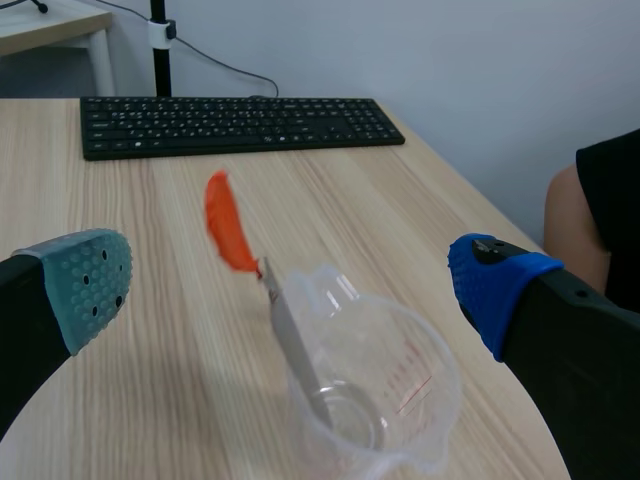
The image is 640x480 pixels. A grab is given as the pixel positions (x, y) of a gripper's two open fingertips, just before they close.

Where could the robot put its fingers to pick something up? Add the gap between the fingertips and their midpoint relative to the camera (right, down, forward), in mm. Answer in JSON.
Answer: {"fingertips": [[189, 228], [246, 220]], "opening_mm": 47, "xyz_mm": [-87, -11, 317]}

